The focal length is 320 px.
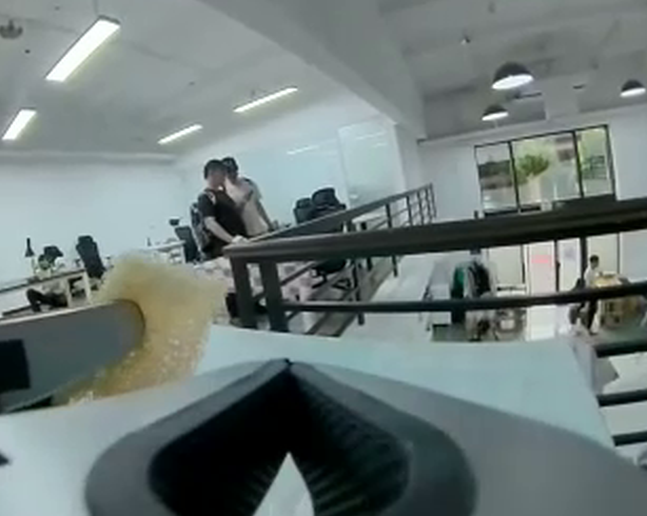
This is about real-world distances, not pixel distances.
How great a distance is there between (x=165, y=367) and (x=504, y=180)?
20.277 feet

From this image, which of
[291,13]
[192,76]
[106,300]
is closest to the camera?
[106,300]

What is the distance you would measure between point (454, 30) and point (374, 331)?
13.799 ft

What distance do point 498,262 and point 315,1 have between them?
5.385 m

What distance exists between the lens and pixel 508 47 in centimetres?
413.6

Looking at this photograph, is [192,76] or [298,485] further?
[192,76]

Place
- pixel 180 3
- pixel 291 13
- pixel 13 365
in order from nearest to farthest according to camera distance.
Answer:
1. pixel 13 365
2. pixel 291 13
3. pixel 180 3

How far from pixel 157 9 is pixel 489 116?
209.02 inches

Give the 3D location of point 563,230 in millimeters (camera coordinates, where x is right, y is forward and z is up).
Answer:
(590, 691, 50)

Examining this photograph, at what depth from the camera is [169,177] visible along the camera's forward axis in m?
5.205

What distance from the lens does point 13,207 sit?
3.358 m

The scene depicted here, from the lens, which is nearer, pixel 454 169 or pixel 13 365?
pixel 13 365

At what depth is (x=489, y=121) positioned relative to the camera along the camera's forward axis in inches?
201.32

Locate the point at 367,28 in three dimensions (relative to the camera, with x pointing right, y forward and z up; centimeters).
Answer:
(49.7, 275.8, 233.0)

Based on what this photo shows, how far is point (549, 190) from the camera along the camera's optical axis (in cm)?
495.0

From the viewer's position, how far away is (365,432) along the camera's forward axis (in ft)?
0.258

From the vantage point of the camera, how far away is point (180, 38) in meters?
3.036

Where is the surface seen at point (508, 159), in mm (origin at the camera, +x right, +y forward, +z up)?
(3329, 5112, 1666)

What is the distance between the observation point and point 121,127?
179.68 inches

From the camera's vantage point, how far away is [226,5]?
1173mm

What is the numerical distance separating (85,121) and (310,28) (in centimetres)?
457.5

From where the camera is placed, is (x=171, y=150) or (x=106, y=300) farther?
(x=171, y=150)

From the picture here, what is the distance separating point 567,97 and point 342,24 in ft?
15.552
